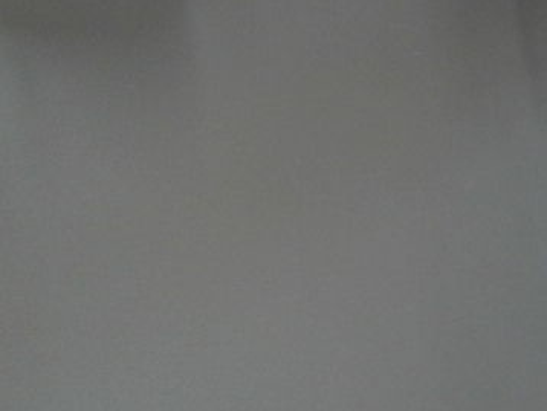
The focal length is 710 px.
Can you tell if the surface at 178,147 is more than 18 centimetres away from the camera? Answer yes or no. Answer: Yes
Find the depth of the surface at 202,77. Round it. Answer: 39 centimetres
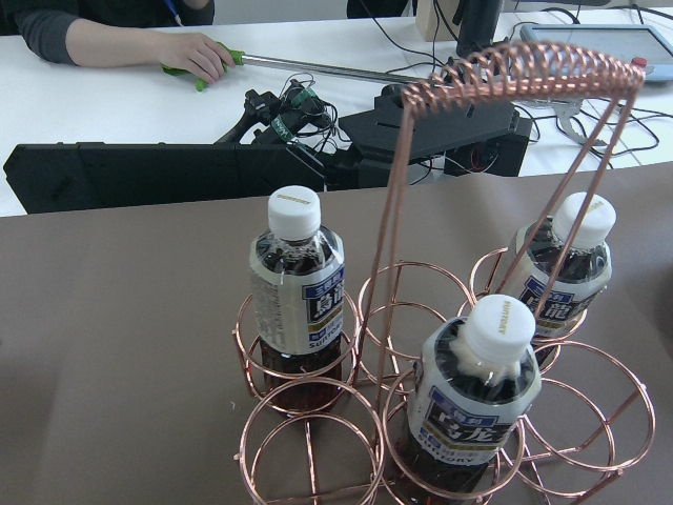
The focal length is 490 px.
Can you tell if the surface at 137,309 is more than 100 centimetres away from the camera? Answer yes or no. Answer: No
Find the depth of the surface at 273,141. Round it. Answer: 71 centimetres
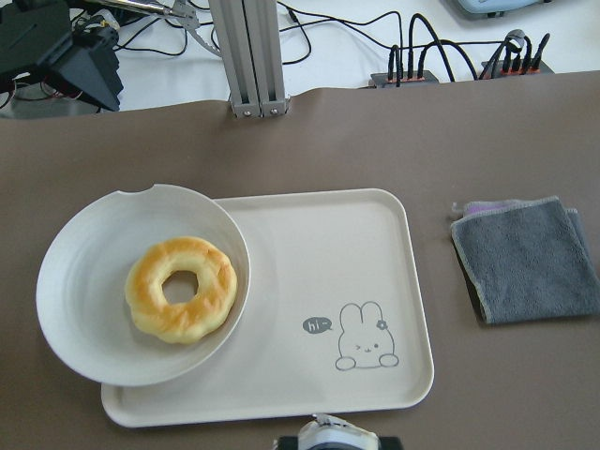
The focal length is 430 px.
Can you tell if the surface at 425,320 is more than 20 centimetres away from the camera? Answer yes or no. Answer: Yes
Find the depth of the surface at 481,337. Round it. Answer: 42 centimetres
